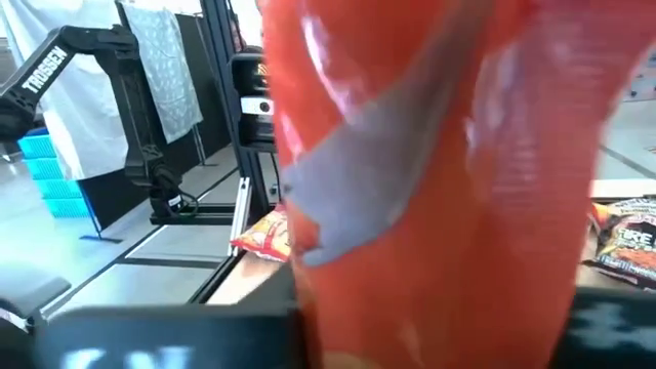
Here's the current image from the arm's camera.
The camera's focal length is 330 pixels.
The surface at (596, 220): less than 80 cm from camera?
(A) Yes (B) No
A
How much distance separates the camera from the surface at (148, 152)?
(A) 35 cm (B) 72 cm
B
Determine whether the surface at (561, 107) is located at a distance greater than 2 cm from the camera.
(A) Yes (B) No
A
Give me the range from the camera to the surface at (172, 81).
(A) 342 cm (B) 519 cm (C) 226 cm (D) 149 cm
A
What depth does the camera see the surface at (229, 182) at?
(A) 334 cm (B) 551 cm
A
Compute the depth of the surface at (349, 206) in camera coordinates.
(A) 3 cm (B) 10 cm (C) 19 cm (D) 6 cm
D
